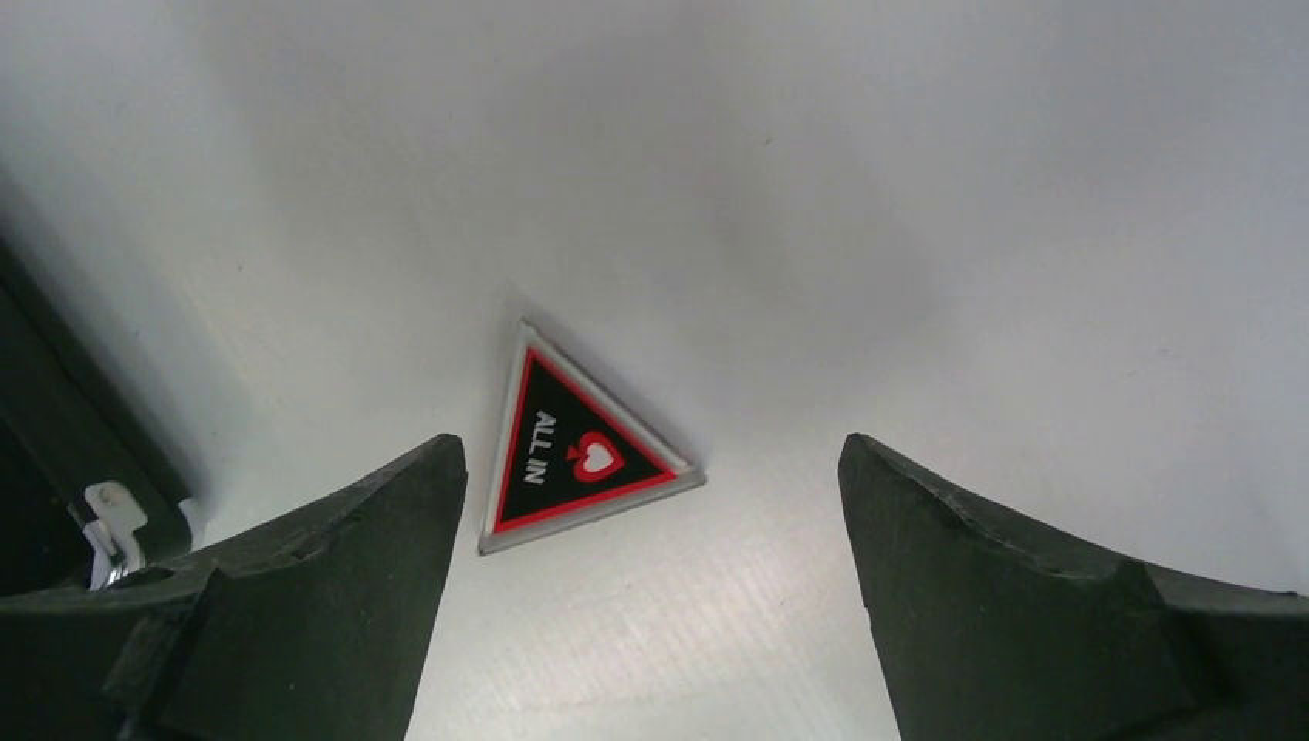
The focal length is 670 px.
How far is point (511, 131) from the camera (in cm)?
18.6
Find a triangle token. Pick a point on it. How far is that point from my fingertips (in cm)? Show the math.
Where the fingertips would meet: pixel (653, 446), depth ≈ 14.9 cm
Triangle token: pixel (588, 463), depth ≈ 19.3 cm
Ahead = object depth - fingertip depth = 19.3 - 14.9 = 4.4 cm
Right of the fingertips ≈ -1.9 cm
Down from the fingertips ≈ 1.0 cm
Straight-line distance = √(ahead² + right² + down²) = √(4.4² + (-1.9)² + 1.0²) = 4.9 cm
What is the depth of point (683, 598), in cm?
20.3
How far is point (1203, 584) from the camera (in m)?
0.073
